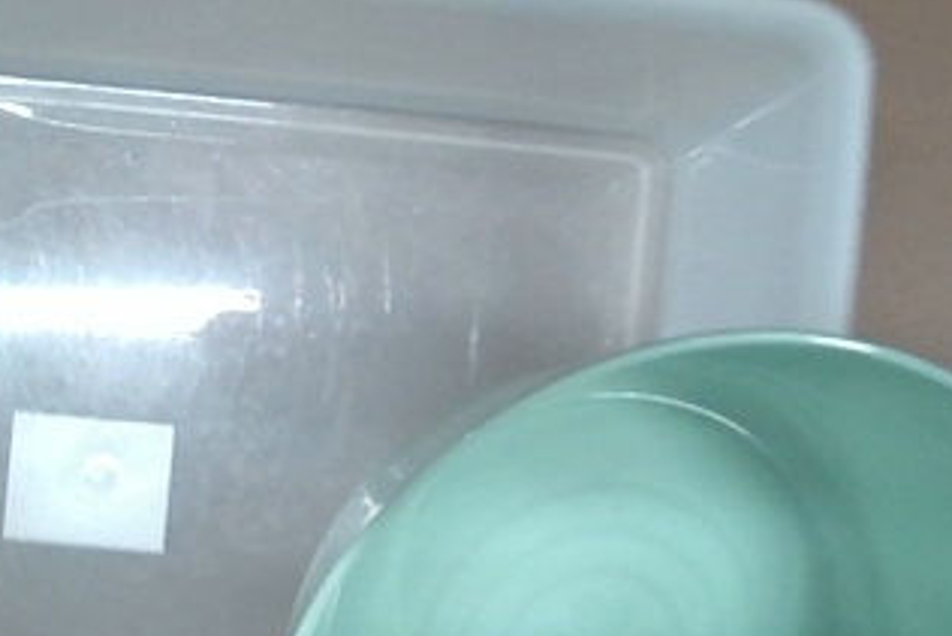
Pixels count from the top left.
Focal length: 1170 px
the white square sticker near (x=88, y=480) est. width	0.04 meters
foreground pick, the mint-green bowl near (x=757, y=616) vs the white square sticker near (x=88, y=480)	The mint-green bowl
